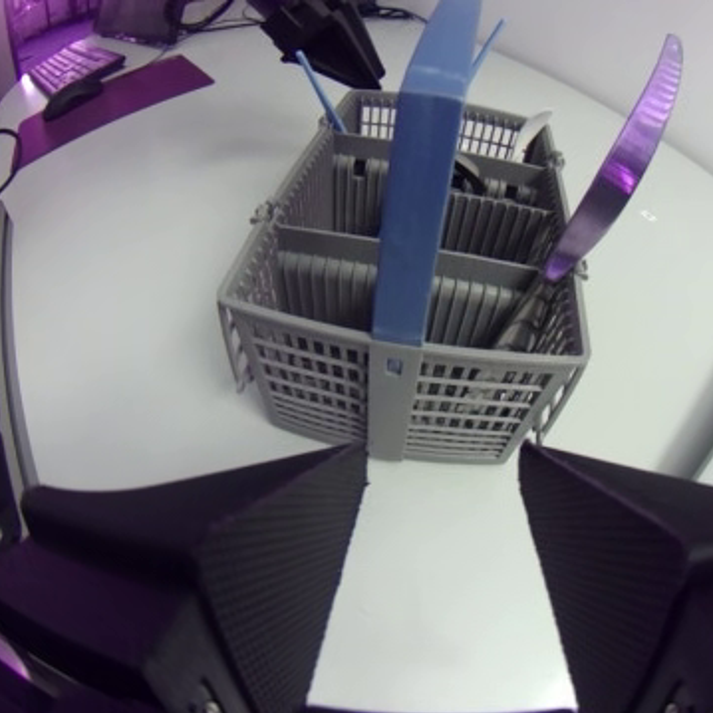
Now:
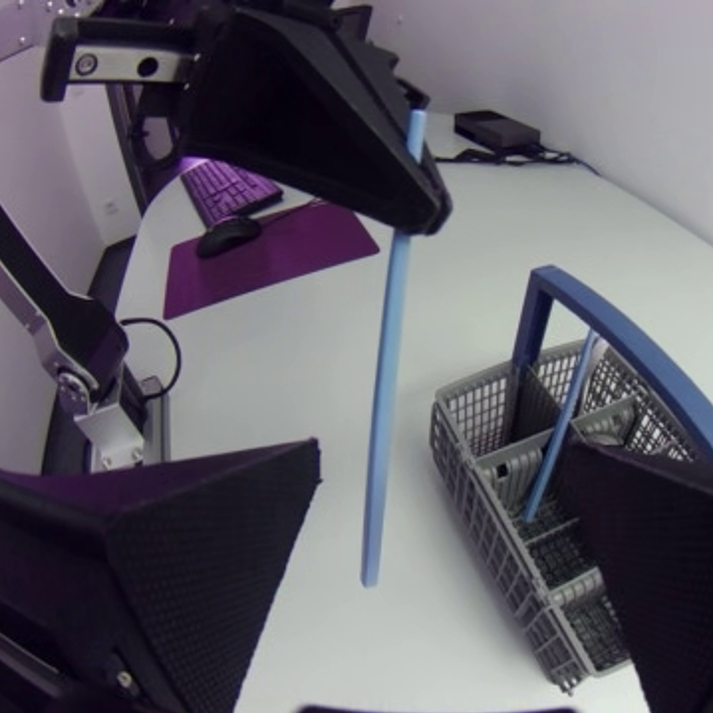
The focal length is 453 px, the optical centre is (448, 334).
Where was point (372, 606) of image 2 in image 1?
[199, 342]
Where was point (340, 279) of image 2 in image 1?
[177, 111]
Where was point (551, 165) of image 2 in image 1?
[386, 20]
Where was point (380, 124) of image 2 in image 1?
moved
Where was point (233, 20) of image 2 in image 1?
moved
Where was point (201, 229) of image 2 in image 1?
[45, 103]
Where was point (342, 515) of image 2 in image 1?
[170, 268]
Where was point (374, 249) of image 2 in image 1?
[209, 81]
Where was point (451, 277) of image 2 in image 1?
[282, 91]
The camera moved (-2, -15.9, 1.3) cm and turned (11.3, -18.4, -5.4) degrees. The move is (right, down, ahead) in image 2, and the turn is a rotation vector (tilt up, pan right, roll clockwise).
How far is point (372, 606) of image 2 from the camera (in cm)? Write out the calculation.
Match in image 1: (199, 342)
Lens distortion: too large to triangulate
Depth by eye ≈ 30.4 cm
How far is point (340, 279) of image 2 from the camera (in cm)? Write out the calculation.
Match in image 1: (177, 111)
Lens distortion: too large to triangulate
Depth by eye ≈ 63.2 cm
